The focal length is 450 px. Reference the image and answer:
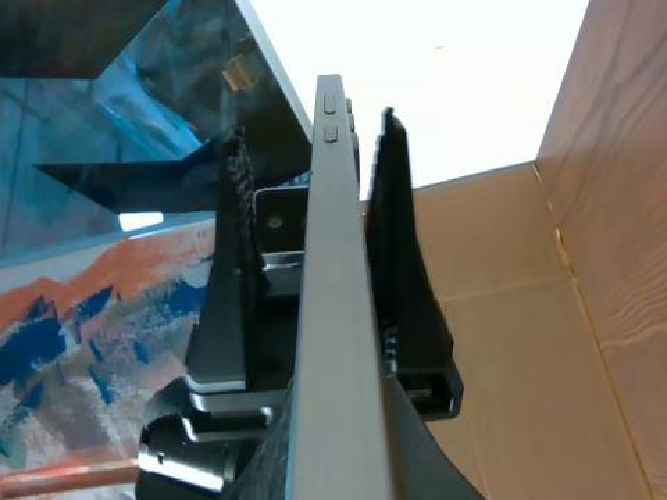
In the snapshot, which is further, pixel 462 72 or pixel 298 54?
pixel 462 72

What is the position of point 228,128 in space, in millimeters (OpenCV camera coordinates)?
(-161, -187, 689)

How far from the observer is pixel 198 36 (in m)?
0.54

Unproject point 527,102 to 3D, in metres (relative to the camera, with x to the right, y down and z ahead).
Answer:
(0.277, -0.212, 0.642)

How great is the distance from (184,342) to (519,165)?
68.7 cm

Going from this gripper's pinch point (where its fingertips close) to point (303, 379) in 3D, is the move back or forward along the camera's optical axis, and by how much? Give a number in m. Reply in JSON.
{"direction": "back", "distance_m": 0.029}

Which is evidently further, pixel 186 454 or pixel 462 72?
pixel 462 72

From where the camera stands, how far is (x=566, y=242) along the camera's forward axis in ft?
2.38

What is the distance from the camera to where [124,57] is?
55.5 centimetres

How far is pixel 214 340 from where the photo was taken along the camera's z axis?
13.8 centimetres

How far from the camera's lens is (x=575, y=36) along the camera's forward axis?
1.756ft

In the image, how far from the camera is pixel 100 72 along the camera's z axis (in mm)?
569

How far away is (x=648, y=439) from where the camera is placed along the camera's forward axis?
0.58m

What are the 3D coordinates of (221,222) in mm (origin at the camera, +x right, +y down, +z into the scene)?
(-33, -8, 131)

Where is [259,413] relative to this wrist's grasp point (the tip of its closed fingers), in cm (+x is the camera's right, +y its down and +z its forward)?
(-2.4, 2.0, 5.6)

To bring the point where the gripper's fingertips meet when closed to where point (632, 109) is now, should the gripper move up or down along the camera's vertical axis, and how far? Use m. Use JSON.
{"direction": "up", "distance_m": 0.176}

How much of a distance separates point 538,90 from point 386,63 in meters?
0.23

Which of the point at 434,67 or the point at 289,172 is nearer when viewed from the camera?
the point at 434,67

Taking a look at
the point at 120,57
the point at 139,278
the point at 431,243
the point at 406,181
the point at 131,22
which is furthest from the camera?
the point at 139,278

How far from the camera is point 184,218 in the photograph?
35.83 inches

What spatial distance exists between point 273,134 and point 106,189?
0.34m

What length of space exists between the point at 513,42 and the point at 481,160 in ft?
0.86

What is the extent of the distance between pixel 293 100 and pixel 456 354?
1.535ft

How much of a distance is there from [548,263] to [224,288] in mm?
718

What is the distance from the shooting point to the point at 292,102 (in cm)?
60.5

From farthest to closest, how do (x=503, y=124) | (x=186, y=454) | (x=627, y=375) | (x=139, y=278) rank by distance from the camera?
(x=139, y=278), (x=503, y=124), (x=627, y=375), (x=186, y=454)

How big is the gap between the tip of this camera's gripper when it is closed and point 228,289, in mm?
55
